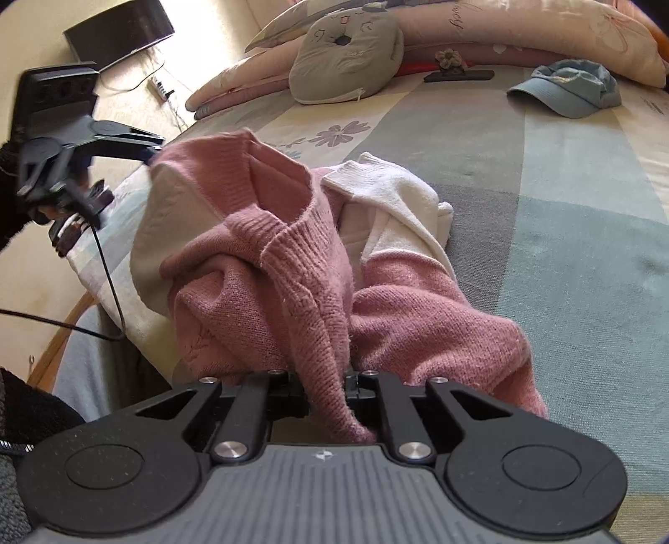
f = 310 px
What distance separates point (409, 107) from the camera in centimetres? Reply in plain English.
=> Point (409, 107) sits about 47.3 cm away.
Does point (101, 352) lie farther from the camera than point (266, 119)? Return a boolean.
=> false
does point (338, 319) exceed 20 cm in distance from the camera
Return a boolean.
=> false
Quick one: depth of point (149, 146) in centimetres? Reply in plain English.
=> About 23.9 cm.
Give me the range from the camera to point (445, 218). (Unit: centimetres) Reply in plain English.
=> I'd estimate 23.5 cm.
